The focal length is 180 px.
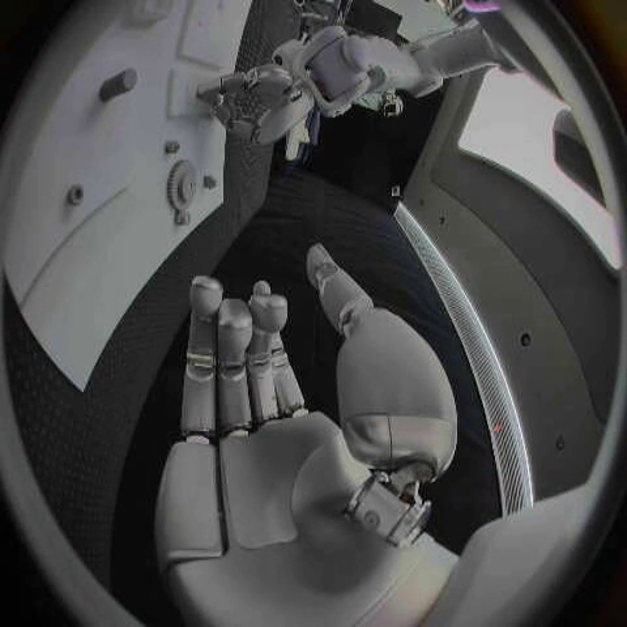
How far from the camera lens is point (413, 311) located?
134.5 centimetres

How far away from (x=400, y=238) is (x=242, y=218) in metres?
2.42

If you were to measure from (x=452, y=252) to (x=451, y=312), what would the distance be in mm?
534

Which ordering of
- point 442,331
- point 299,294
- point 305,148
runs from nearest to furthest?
1. point 299,294
2. point 442,331
3. point 305,148

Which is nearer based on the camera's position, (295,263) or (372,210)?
(295,263)

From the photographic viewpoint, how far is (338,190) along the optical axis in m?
2.56

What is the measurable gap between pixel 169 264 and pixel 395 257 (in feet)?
6.70

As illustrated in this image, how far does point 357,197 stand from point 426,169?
1.21 metres

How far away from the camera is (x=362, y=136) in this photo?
2.22 m

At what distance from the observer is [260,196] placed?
67.5cm

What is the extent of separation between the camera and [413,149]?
7.073ft

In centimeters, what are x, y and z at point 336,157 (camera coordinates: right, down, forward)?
(45.1, -204.8, 243.3)

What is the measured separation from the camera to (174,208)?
0.653 feet

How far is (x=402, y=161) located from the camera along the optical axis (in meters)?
2.30

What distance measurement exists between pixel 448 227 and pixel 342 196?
153.3cm

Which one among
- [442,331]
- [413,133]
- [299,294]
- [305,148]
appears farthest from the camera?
[413,133]

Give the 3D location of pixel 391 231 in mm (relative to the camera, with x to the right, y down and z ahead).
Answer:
(1197, -948, 2286)

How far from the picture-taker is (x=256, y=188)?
592 millimetres

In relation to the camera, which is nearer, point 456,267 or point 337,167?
point 456,267

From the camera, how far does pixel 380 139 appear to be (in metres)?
2.19

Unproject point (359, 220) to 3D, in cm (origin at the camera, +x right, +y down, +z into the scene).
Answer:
(65.3, -95.6, 207.6)

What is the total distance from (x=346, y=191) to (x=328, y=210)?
1.13 meters

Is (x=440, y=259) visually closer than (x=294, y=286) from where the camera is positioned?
No
